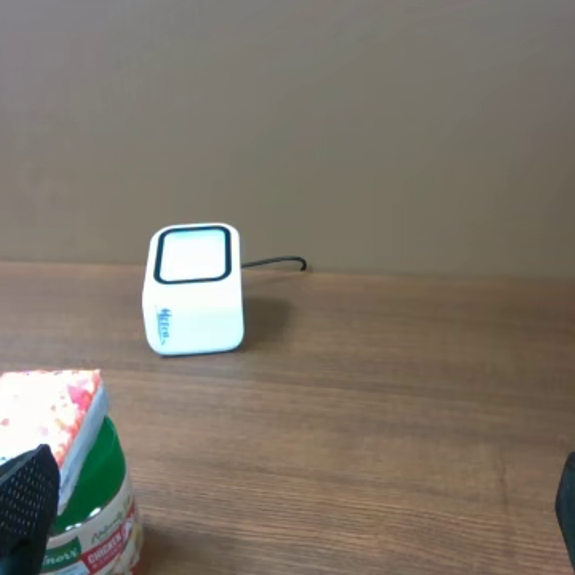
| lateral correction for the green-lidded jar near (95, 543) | left |
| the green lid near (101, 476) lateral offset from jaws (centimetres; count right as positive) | -9.9 |
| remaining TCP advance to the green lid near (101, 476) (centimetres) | 11.4 |
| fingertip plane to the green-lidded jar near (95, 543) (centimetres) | 9.9 |
